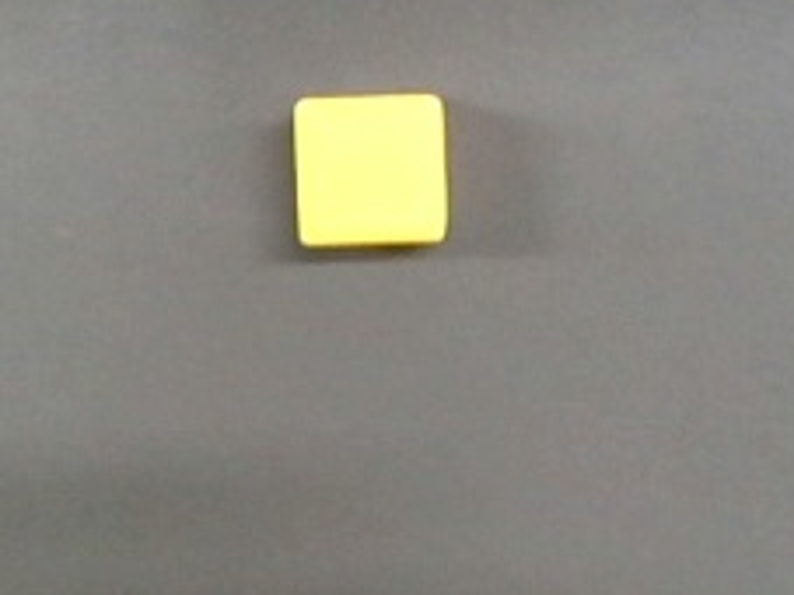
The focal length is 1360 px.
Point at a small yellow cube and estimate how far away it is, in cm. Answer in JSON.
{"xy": [372, 148], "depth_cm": 45.6}
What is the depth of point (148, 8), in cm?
50.3
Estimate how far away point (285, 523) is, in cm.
52.5
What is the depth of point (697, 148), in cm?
49.9
